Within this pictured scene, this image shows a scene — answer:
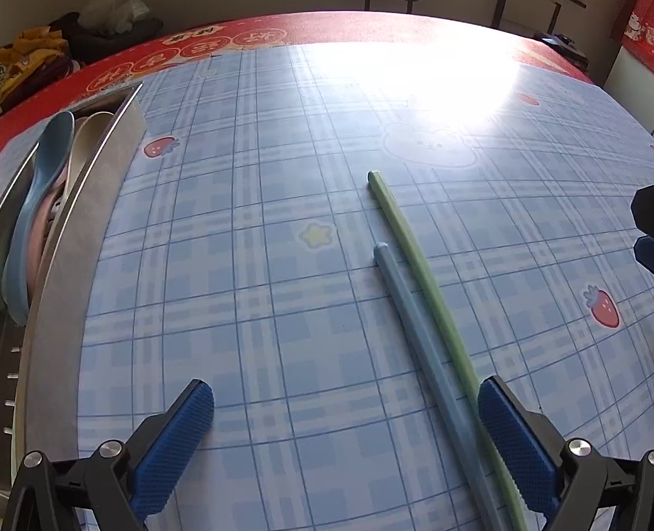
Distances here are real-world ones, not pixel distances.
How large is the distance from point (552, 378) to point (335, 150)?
6.81 inches

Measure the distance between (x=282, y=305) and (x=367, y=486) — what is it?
0.080 meters

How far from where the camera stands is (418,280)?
0.139 meters

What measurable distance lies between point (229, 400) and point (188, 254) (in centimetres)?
7.5

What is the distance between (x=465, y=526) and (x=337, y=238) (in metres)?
0.138

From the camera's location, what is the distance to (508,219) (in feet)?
0.540

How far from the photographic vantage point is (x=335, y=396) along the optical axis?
114 millimetres

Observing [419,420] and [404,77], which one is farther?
[404,77]

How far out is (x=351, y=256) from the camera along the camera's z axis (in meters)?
0.149

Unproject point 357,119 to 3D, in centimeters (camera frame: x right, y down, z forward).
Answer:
(2.0, -10.4, 21.5)

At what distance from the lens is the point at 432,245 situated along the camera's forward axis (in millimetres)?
153

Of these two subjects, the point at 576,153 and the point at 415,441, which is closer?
the point at 415,441

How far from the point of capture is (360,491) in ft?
0.308

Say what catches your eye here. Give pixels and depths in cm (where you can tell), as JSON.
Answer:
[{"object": "blue chopstick", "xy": [420, 338], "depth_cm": 12.3}, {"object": "blue spoon", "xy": [37, 200]}, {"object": "green chopstick", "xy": [420, 274], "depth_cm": 13.8}, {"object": "pale spoon", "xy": [87, 137], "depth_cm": 17.0}, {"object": "steel utensil tray", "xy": [72, 258], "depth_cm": 12.0}]

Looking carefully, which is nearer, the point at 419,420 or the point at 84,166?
the point at 419,420

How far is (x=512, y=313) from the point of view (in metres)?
0.132

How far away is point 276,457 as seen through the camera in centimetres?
10.1

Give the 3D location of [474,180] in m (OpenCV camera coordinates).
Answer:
(0.090, -0.054, 0.182)
